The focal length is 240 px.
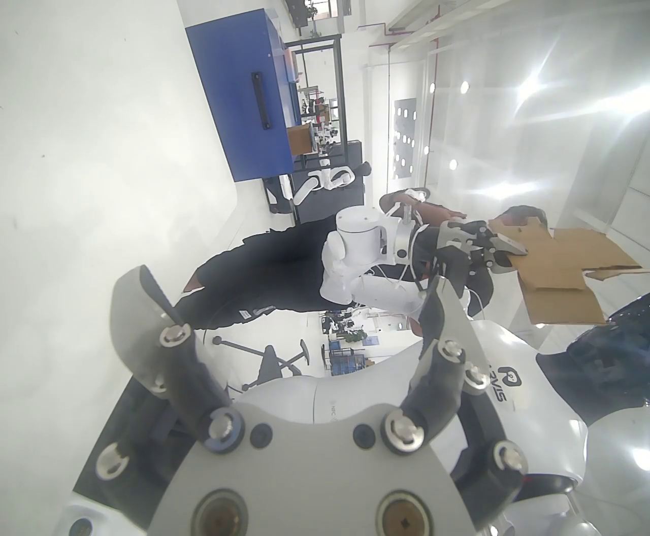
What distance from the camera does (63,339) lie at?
20.7cm

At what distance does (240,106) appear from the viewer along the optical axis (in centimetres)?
65.8

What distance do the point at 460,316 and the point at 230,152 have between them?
0.796 meters

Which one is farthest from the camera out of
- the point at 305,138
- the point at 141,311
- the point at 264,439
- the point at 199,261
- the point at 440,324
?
the point at 305,138

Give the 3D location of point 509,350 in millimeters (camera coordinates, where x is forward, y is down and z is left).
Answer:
(403, 143, -333)

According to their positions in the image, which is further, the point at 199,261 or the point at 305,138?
the point at 305,138

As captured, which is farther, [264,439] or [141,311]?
[141,311]

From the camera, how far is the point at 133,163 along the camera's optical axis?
12.42 inches

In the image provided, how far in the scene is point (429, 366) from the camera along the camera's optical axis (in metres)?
0.079

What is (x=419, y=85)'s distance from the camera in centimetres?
619.7

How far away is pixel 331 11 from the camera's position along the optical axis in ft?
17.630

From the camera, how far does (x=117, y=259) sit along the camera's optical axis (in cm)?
27.6

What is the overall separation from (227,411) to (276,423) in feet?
0.042

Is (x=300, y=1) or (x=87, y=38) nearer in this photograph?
(x=87, y=38)

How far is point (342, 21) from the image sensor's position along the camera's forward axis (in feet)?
18.084

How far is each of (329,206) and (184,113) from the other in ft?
11.446

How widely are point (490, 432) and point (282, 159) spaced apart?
0.805 m

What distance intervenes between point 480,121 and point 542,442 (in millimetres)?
6566

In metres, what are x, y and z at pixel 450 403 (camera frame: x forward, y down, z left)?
(0.069, 0.040, -0.039)

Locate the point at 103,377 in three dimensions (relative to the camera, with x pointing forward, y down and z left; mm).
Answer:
(240, 114, 222)

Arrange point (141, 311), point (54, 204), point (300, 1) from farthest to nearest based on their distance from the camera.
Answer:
1. point (300, 1)
2. point (54, 204)
3. point (141, 311)

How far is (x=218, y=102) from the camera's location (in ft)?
2.127

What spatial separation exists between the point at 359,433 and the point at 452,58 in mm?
7969
